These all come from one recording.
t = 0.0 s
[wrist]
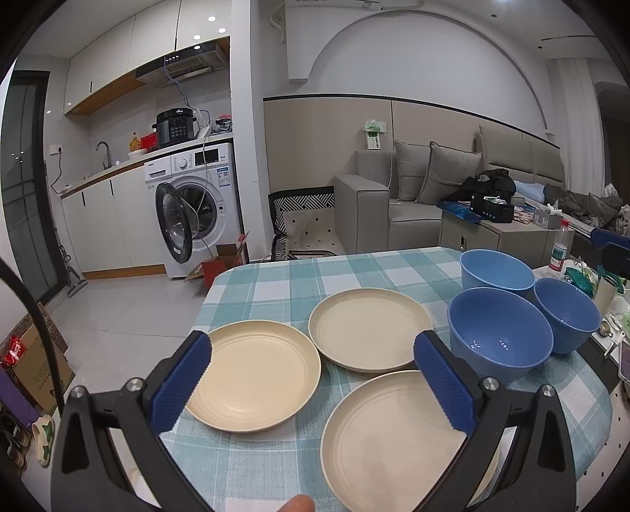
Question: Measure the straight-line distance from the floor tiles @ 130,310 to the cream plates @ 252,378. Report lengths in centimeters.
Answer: 142.1

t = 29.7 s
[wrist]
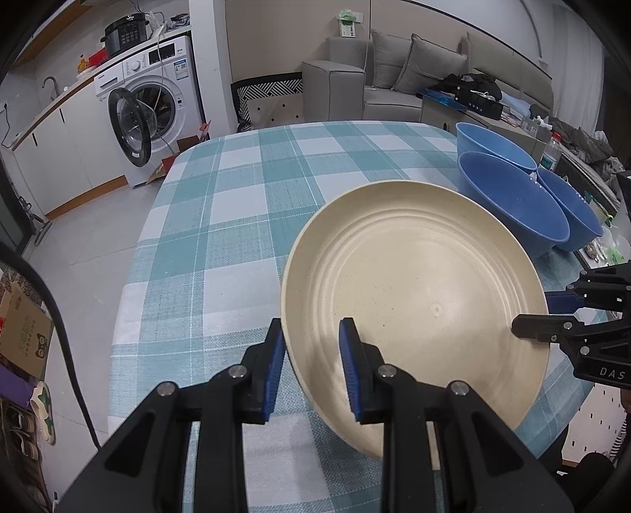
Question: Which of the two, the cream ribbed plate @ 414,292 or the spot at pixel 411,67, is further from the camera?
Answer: spot at pixel 411,67

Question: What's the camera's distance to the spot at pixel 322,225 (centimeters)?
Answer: 16.5

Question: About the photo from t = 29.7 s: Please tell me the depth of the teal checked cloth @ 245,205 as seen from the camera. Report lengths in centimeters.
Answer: 30.6

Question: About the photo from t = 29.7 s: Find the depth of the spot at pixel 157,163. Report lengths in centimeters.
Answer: 115.6

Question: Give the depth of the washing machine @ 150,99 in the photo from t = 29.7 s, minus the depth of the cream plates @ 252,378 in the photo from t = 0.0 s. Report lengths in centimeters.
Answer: 56.0

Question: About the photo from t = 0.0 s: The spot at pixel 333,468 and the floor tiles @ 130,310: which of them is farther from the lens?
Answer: floor tiles @ 130,310

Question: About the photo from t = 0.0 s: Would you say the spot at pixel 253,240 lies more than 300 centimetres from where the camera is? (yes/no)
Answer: no

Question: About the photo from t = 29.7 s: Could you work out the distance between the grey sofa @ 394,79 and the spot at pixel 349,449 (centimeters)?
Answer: 184.1

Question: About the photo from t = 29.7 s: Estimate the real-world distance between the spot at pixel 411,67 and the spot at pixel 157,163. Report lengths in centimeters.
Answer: 169.4

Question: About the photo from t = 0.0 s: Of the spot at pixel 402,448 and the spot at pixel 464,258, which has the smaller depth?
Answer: spot at pixel 402,448

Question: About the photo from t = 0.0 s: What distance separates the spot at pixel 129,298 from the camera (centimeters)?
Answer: 132.9

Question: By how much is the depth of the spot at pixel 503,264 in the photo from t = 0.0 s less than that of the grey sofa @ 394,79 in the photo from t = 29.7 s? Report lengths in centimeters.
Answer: 83.3

